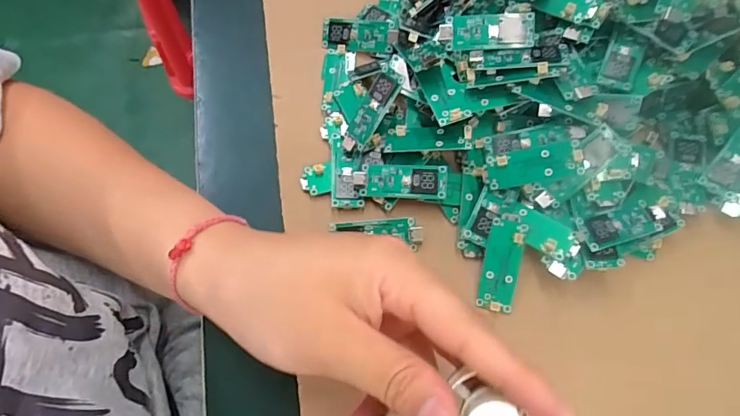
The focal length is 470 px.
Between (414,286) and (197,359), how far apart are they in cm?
20.1

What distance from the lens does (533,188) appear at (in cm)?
25.6

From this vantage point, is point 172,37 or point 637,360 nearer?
point 637,360

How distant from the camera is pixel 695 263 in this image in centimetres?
25.6

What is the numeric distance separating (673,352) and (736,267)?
63 millimetres

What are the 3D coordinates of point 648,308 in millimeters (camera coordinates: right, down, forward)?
(148, 53, 249)

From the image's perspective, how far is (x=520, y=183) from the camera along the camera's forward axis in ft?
0.83

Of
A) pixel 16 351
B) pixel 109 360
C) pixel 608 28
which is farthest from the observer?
pixel 608 28

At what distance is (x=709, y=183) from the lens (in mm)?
262

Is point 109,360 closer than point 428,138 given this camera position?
Yes

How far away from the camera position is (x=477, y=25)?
0.26m

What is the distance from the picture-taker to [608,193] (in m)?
0.25

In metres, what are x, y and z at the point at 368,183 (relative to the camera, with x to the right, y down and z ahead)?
(-0.001, -0.014, 0.267)

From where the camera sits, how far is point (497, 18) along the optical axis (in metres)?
0.26

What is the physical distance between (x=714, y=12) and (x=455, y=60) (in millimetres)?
146

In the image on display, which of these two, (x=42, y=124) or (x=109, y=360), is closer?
(x=109, y=360)

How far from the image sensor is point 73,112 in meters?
0.28

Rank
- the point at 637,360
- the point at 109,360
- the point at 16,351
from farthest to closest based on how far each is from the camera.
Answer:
the point at 637,360
the point at 109,360
the point at 16,351

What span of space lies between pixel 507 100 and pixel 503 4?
0.06 m

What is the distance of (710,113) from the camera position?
27.0cm

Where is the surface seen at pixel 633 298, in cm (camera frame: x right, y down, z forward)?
(14.0, 4.8, 24.9)

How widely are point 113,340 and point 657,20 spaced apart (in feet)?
1.04

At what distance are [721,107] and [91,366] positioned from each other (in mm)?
348
